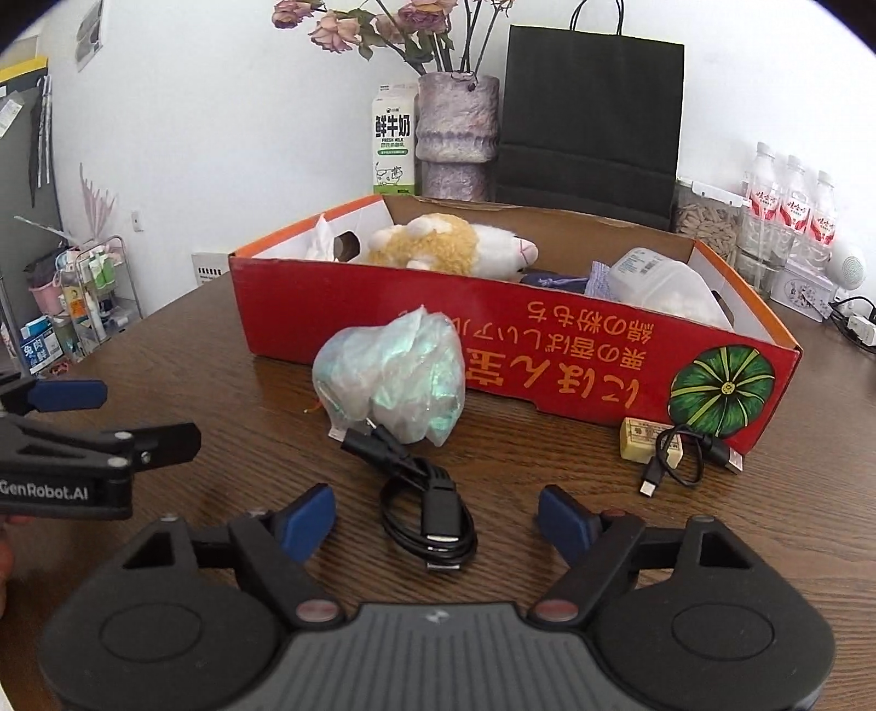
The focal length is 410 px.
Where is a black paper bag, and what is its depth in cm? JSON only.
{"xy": [591, 117], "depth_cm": 42.4}
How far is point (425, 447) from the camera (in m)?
0.19
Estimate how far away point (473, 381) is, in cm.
21.2
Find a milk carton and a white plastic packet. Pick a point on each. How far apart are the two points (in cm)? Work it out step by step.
Milk carton: pixel (393, 112), depth ≈ 53.7 cm
White plastic packet: pixel (399, 376), depth ≈ 15.7 cm
Gap in the image plane ≈ 45.1 cm
Depth gap = 53.7 − 15.7 = 38.0 cm
Total distance = √(gap in the image plane² + depth gap²) = √(45.1² + 38.0²) = 59.0 cm
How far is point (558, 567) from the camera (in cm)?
14.0
